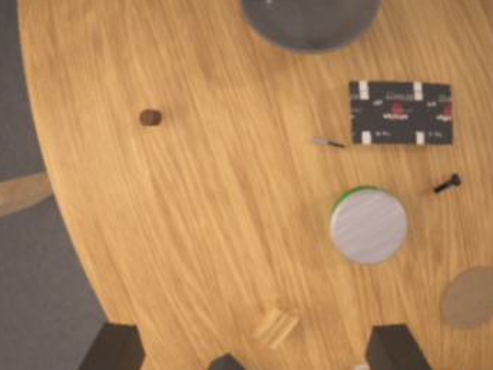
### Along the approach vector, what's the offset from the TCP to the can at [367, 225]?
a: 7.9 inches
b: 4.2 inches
a

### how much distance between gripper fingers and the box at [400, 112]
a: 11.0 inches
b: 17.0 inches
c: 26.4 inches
a

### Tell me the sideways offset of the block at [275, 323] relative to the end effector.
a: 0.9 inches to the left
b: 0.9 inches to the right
b

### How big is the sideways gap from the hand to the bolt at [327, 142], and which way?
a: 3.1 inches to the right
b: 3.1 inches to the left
a

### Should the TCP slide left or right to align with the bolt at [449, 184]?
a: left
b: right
b

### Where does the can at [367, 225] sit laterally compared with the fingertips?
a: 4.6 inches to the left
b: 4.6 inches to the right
b

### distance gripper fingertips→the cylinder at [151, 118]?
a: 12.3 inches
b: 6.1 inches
a

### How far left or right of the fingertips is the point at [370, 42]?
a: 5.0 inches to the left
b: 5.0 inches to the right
b

